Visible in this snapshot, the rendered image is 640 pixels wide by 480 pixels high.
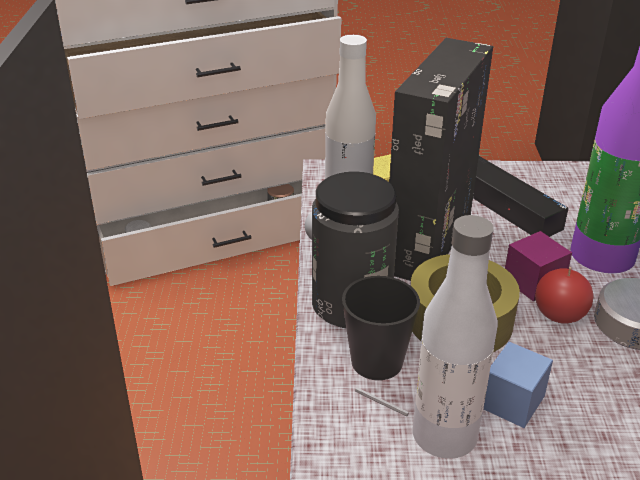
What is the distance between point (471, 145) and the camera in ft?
3.098

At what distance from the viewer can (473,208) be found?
1065 millimetres

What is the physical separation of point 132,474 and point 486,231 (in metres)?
1.090

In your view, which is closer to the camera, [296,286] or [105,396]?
[105,396]

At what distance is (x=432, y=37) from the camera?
3498mm

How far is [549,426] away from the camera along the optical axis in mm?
764

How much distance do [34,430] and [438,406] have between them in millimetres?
531

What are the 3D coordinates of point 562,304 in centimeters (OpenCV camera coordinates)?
(25.1, 6.7, 85.0)

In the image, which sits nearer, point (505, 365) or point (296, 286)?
point (505, 365)

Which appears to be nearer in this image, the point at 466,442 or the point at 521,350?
the point at 466,442

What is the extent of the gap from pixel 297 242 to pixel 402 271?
134.5 cm

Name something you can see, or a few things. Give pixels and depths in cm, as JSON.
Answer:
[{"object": "bottle", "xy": [350, 114], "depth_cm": 95.0}, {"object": "box", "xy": [437, 148], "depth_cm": 83.2}]

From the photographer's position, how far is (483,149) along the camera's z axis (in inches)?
106.56

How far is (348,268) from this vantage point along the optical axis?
820 millimetres

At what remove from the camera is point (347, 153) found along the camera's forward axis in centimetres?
97.5

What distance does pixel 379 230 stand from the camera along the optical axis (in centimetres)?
80.0

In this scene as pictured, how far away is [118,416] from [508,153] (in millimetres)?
1711

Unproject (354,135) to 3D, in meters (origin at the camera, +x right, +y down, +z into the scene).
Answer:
(0.040, -0.122, 0.961)
